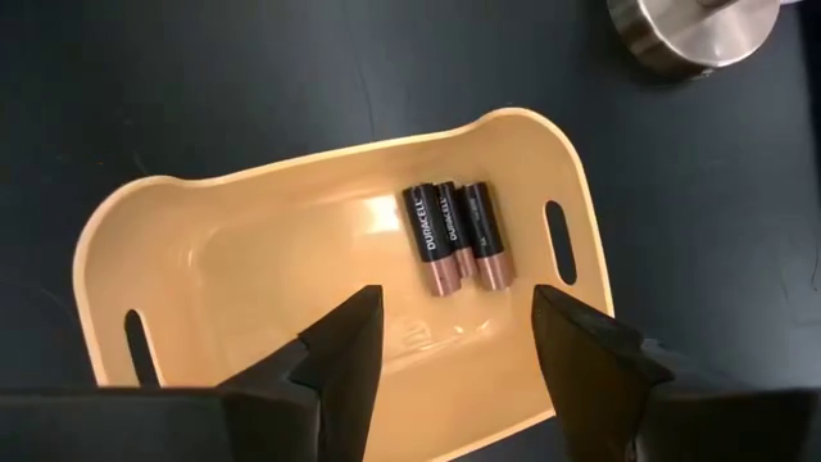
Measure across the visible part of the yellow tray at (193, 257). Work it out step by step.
Physical span ≈ 15.6 cm
Edges: (89, 359), (605, 260)
Span in the image = √((605 - 89)² + (359 - 260)²) = 525 px
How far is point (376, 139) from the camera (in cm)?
18.7
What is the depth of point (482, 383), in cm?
17.2
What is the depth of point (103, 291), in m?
0.111
